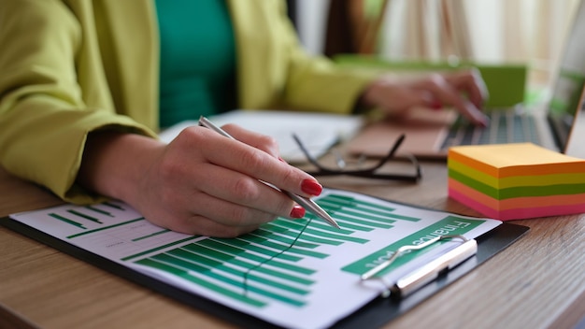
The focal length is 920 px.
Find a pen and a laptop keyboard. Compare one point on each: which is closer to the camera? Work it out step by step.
Pen: at (292, 196), depth ~ 71.5 cm
Laptop keyboard: at (494, 131), depth ~ 109.2 cm
Compare the depths: 71.5 < 109.2
Closer: pen
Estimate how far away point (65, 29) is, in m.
0.983
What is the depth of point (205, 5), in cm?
133.0
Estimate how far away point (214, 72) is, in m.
1.342
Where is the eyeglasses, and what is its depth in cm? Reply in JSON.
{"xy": [367, 170], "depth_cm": 89.3}
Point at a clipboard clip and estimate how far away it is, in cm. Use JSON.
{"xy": [425, 269], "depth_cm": 64.0}
